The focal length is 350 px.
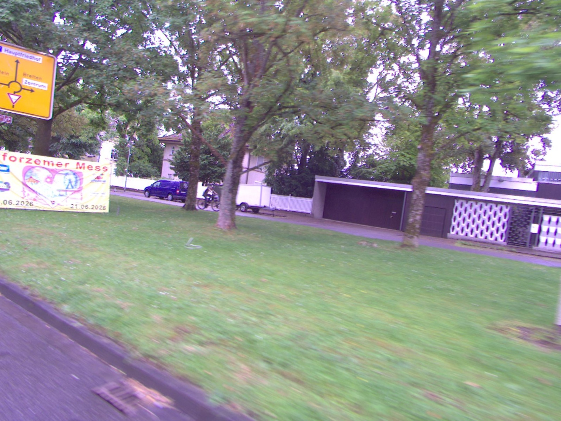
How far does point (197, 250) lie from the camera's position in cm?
789

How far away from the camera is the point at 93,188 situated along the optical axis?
13059 mm

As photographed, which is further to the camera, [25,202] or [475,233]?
[475,233]

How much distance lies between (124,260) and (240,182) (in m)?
6.16

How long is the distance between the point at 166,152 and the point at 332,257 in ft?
146

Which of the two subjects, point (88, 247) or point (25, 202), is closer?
point (88, 247)

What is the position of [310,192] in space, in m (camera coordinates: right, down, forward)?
(2.78, -1.55, 31.09)

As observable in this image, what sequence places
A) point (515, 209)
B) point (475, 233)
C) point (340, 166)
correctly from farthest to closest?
1. point (340, 166)
2. point (515, 209)
3. point (475, 233)

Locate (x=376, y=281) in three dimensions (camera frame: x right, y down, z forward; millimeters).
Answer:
(1795, 1284, 6347)

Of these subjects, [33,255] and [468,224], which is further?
[468,224]

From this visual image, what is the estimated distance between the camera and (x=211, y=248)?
27.6 ft

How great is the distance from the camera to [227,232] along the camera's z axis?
11122 millimetres

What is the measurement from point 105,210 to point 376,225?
20.5 m

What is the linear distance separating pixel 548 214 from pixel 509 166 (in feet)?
15.0

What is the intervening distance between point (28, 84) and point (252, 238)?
8.70 meters

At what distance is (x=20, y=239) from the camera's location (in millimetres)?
7363

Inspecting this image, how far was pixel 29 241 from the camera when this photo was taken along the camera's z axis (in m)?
7.26

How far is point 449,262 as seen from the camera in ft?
31.3

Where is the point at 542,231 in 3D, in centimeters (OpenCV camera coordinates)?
(1638, 122, 2066)

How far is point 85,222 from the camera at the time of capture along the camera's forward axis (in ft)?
33.1

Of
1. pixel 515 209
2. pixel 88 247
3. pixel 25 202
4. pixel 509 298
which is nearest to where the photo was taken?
pixel 509 298

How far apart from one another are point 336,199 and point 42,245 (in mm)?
24845

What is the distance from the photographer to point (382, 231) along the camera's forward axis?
22.6m
